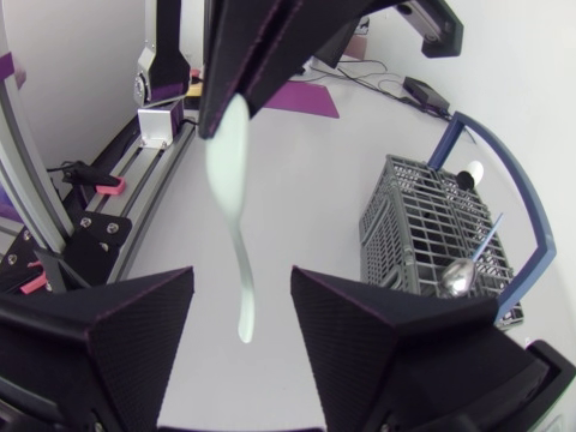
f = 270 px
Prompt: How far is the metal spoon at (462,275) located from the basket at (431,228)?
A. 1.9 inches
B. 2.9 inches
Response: B

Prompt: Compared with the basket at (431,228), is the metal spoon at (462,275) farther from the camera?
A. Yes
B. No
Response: B

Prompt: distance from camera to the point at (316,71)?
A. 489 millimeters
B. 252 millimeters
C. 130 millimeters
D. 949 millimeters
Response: D

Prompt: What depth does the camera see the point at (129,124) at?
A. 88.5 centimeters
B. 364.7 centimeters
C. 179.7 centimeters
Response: C

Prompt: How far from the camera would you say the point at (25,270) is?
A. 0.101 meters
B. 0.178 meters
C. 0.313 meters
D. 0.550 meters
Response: B

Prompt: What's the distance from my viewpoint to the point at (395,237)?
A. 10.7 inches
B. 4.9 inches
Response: A

